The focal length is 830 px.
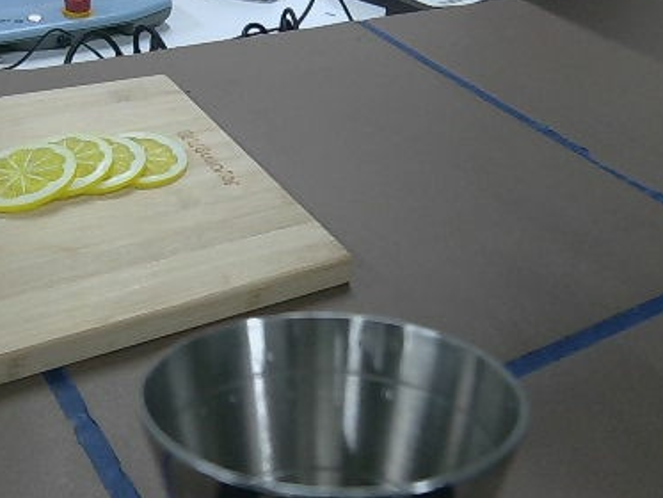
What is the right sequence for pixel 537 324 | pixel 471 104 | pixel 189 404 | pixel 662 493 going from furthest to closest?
pixel 471 104
pixel 537 324
pixel 662 493
pixel 189 404

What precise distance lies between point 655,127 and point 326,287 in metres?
0.349

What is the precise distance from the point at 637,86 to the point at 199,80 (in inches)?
14.37

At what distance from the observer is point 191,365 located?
0.150 m

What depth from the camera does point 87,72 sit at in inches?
23.58

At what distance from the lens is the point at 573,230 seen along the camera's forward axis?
0.508m

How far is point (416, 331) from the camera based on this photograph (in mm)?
157

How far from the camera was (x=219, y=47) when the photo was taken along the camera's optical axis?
67.0cm

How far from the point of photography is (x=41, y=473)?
0.311 metres

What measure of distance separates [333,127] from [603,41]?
346mm

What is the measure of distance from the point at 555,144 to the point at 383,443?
47.7 centimetres

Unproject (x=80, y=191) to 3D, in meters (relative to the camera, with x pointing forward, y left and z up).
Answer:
(0.432, 0.134, 0.031)

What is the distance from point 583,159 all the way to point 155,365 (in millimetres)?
496

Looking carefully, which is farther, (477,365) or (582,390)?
(582,390)

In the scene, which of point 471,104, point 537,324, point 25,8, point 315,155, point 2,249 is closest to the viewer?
point 2,249

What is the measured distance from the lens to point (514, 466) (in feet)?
1.148

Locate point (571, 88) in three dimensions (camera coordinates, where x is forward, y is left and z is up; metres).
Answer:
(0.690, -0.194, 0.131)

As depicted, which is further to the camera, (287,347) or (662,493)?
(662,493)

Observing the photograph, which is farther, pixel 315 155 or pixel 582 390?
pixel 315 155

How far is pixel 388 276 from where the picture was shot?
1.462ft

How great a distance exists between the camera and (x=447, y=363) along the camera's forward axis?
155mm

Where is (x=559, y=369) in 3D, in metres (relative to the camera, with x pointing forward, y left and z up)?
(0.404, -0.106, -0.056)

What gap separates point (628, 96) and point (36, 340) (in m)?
0.528
